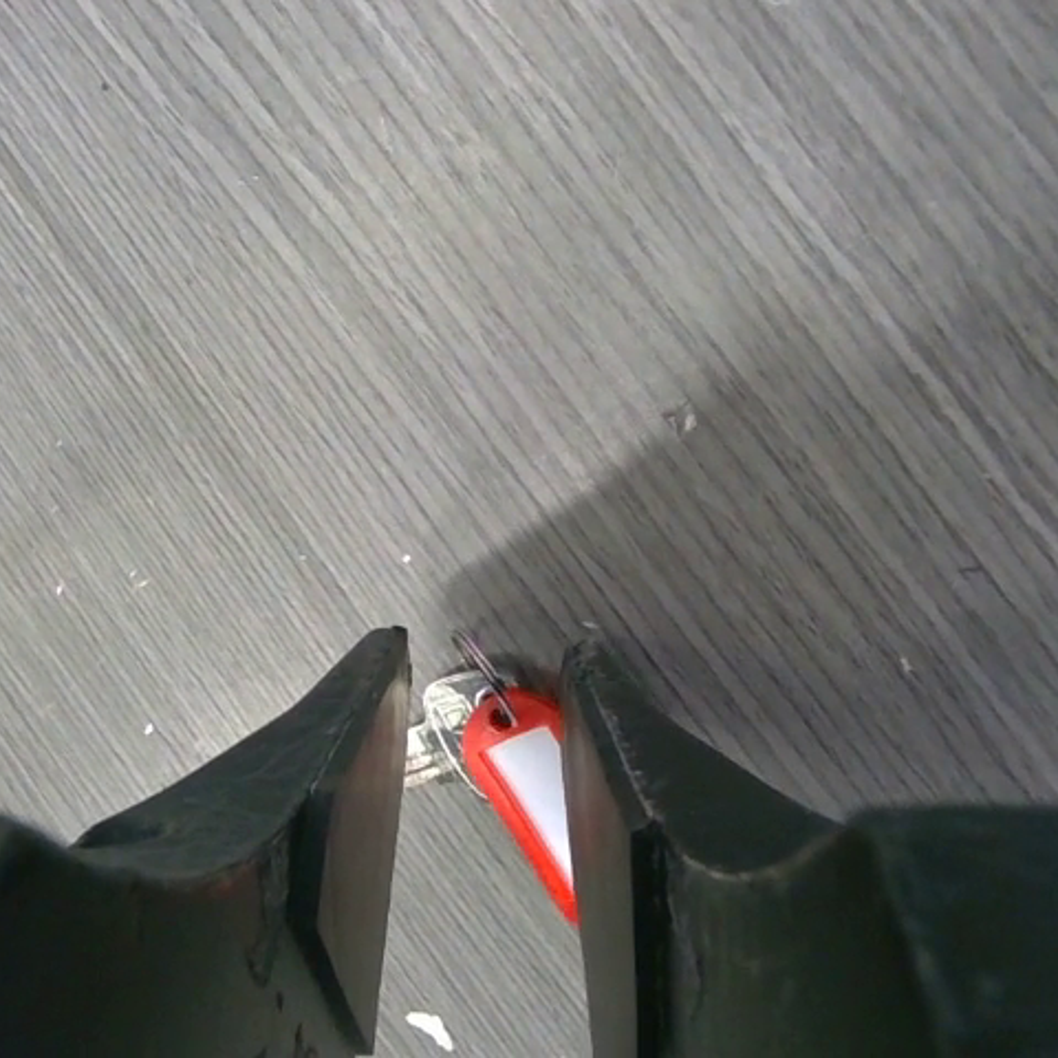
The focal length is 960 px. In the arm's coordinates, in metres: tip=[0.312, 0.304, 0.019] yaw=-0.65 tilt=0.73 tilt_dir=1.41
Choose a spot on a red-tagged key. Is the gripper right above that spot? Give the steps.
Red-tagged key: pixel (508, 743)
Spot straight below the gripper: (499, 640)
Gap right in the image ≈ 0.004 m
Gap up in the image ≈ -0.014 m
Image right, in the arm's axes = (cos(yaw), sin(yaw)) = (cos(-0.65), sin(-0.65)) = (0.796, -0.605)
Image up, in the arm's axes = (-sin(yaw), cos(yaw)) = (0.605, 0.796)
Move = gap right × image right + gap up × image up = 0.004 × (0.796, -0.605) + (-0.014) × (0.605, 0.796) = (-0.005, -0.014) m
Target = tip + move = (0.312, 0.304) + (-0.005, -0.014) = (0.307, 0.290) m
Distance to move = √((-0.005)² + (-0.014)²) = 0.015 m
Lined up (within 0.02 m)? 0.015 < 0.02, so yes
